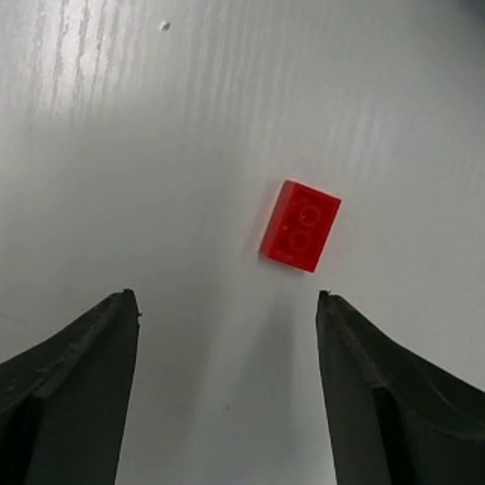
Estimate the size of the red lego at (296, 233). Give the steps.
Real size: about 2.4 cm
Opposite edges: (286, 263), (313, 189)
Apparent size = sqrt((313 - 286)^2 + (263 - 189)^2) = 79 px
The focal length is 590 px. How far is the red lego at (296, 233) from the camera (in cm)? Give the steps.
Distance = focal length * real size / apparent size = 590 * 2.4 / 79 = 17.9 cm
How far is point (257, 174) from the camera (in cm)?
18.2
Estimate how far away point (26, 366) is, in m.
0.097
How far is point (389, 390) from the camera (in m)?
0.084
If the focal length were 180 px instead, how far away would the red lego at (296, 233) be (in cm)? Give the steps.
Distance = focal length * real size / apparent size = 180 * 2.4 / 79 = 5.5 cm
